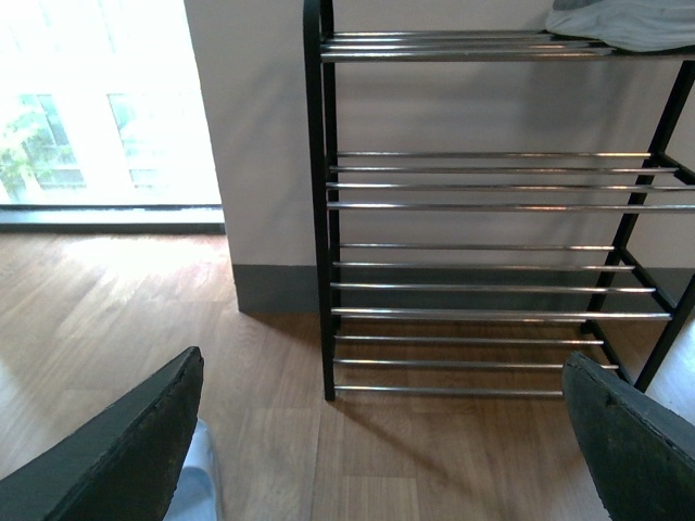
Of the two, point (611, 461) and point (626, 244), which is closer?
point (611, 461)

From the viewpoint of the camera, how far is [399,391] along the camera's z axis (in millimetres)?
729

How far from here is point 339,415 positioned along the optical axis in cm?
70.2

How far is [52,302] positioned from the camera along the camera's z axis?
97.2 cm

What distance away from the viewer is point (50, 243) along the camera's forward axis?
46.67 inches

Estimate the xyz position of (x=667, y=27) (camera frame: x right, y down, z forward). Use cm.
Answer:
(36.3, -27.1, 48.9)

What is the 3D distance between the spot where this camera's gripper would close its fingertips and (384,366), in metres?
0.701

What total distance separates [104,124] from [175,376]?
125.9 cm

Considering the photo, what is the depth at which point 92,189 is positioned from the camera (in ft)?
4.035

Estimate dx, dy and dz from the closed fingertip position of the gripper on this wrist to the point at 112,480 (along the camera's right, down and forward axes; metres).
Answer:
(-0.045, 0.011, -0.034)

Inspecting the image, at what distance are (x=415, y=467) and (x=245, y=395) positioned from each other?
0.300 m

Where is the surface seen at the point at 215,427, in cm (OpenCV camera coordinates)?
(-21.0, 25.6, 68.3)

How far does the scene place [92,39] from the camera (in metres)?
1.018

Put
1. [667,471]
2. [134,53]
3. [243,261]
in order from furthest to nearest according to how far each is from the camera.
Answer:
[134,53]
[243,261]
[667,471]

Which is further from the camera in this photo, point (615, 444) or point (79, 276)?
point (79, 276)

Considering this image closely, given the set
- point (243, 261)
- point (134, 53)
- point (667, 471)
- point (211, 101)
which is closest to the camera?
point (667, 471)

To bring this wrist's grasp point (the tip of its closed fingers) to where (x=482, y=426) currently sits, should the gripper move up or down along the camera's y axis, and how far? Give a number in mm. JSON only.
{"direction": "down", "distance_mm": 233}

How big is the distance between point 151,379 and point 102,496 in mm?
24

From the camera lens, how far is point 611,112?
63.7 centimetres

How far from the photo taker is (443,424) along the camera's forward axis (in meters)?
0.686

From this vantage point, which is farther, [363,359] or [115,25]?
[115,25]

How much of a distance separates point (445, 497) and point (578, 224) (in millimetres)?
503

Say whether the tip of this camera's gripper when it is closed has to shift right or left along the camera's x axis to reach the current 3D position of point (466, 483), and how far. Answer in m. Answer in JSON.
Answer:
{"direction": "right", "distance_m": 0.159}

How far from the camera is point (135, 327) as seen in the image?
0.888 meters

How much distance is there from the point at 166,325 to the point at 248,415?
30.9 cm

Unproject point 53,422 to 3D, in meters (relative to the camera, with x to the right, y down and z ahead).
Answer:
(-0.478, 0.256, 0.696)

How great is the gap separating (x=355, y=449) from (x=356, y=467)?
0.091ft
